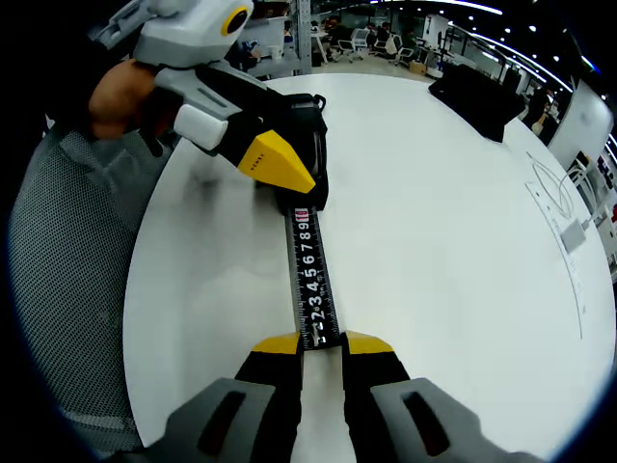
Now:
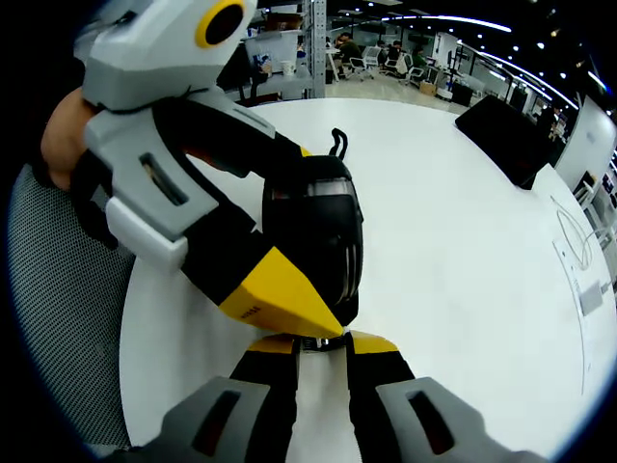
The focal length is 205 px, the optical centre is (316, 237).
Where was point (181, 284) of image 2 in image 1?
[194, 204]
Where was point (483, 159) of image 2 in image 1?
[453, 116]
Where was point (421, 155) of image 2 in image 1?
[391, 111]
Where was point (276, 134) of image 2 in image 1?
[267, 88]
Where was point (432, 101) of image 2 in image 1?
[422, 80]
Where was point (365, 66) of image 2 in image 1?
[354, 47]
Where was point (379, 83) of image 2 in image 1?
[368, 64]
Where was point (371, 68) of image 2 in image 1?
[360, 49]
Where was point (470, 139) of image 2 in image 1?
[443, 102]
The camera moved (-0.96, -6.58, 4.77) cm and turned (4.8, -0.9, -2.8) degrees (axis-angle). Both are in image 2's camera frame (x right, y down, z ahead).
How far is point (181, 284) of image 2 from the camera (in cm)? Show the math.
In image 1: (194, 204)
Lens distortion: too large to triangulate
Depth by eye ≈ 14.6 cm
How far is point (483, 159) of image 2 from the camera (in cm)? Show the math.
In image 1: (453, 116)
Lens distortion: too large to triangulate
Depth by eye ≈ 26.5 cm
